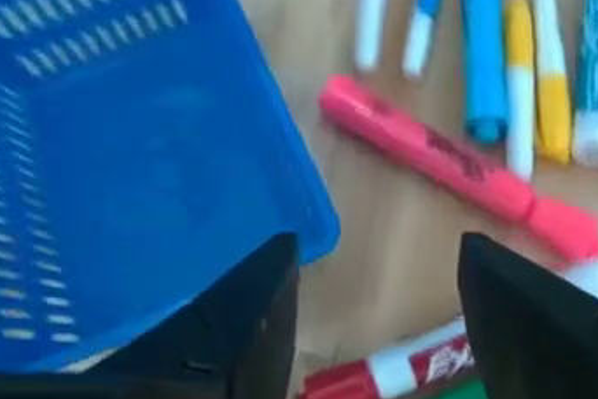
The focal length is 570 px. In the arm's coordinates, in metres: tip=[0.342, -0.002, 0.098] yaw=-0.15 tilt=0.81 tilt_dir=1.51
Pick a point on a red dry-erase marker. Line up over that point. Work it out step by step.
Red dry-erase marker: pixel (422, 361)
Spot straight below the gripper: (386, 342)
Gap right in the picture ≈ 0.012 m
Gap up in the picture ≈ -0.006 m
Picture right, in the arm's axes = (cos(yaw), sin(yaw)) = (cos(-0.15), sin(-0.15)) = (0.989, -0.149)
Picture up, in the arm's axes = (-sin(yaw), cos(yaw)) = (0.149, 0.989)
Move = gap right × picture right + gap up × picture up = 0.012 × (0.989, -0.149) + (-0.006) × (0.149, 0.989) = (0.011, -0.008) m
Target = tip + move = (0.342, -0.002) + (0.011, -0.008) = (0.353, -0.010) m
Length of the move = √(0.011² + (-0.008)²) = 0.014 m
Lined up before the move (within 0.02 m)? 0.014 < 0.02, so yes
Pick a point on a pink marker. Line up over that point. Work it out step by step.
Pink marker: pixel (450, 163)
Spot straight below the gripper: (386, 342)
Gap right in the picture ≈ 0.027 m
Gap up in the picture ≈ 0.067 m
Picture right, in the arm's axes = (cos(yaw), sin(yaw)) = (cos(-0.15), sin(-0.15)) = (0.989, -0.149)
Picture up, in the arm's axes = (-sin(yaw), cos(yaw)) = (0.149, 0.989)
Move = gap right × picture right + gap up × picture up = 0.027 × (0.989, -0.149) + 0.067 × (0.149, 0.989) = (0.037, 0.062) m
Target = tip + move = (0.342, -0.002) + (0.037, 0.062) = (0.379, 0.060) m
Length of the move = √(0.037² + 0.062²) = 0.072 m
Lined up before the move (within 0.02 m)? 0.072 ≥ 0.02, so no
